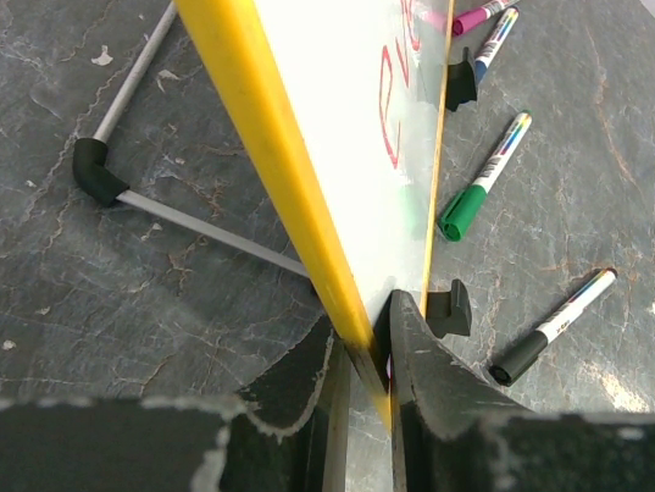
The depth of point 120,105 is 8 in.
The depth of point 56,336 is 7 in.
The depth of point 445,104 is 12 in.
The depth of point 11,50 is 8 in.
The depth of point 153,311 is 8 in.
The depth of point 516,299 is 11 in.
The distance from the camera to point 65,170 comes out to 8 in.
